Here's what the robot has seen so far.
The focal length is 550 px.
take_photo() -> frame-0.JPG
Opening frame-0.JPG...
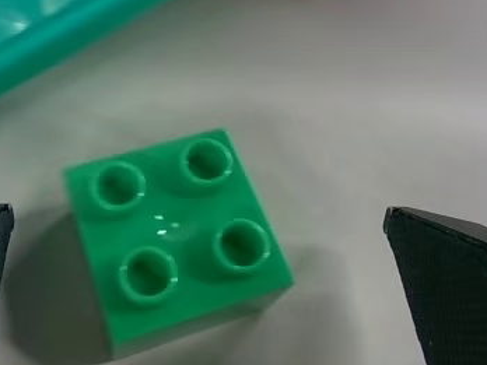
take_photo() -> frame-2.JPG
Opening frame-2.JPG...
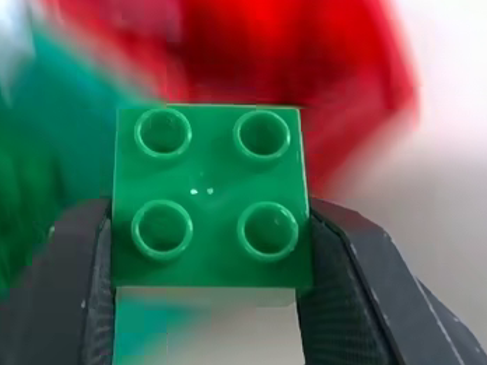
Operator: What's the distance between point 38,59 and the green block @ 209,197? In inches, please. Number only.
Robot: 5.6
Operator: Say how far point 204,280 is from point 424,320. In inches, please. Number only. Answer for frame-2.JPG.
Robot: 1.3
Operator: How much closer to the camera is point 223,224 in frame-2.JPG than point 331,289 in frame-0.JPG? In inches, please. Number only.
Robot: 1.2
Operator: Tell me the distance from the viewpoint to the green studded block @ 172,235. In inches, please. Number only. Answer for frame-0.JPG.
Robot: 3.9
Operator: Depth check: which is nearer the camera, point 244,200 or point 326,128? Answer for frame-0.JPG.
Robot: point 244,200
